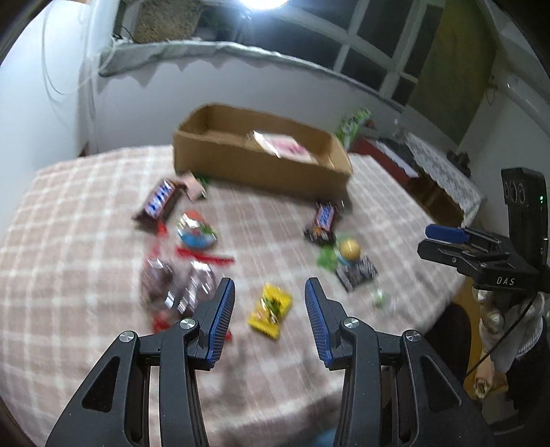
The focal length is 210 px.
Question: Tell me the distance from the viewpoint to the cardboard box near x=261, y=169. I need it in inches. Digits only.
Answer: 10.5

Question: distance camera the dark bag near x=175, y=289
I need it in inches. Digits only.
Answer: 5.3

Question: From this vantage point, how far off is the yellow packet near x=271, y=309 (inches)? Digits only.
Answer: 6.7

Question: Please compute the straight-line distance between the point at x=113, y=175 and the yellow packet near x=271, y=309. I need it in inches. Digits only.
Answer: 11.1

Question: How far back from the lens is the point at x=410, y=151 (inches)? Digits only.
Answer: 41.5

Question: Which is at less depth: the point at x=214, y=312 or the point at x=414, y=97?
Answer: point at x=214, y=312

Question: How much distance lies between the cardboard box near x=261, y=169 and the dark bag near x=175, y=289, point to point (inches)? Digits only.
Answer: 7.3

